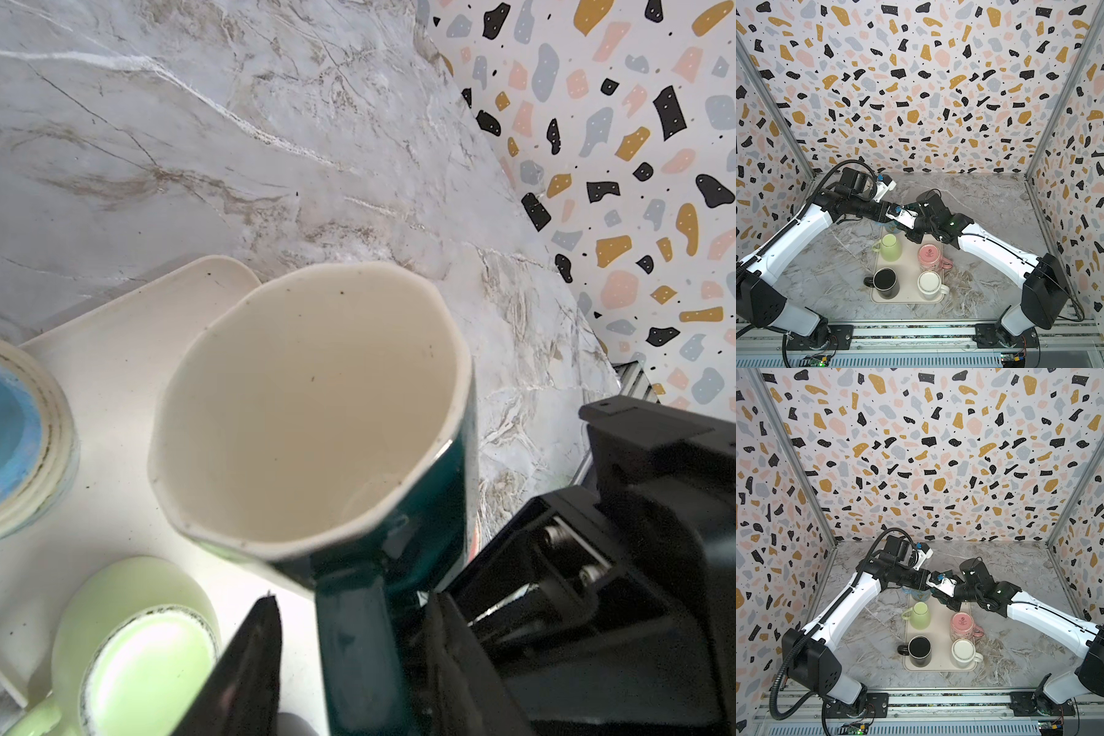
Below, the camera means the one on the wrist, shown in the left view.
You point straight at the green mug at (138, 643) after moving 9.6 centimetres left and 9.2 centimetres down.
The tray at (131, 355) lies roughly 27.5 centimetres from the fingertips.
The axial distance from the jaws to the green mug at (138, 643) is 5.8 centimetres.
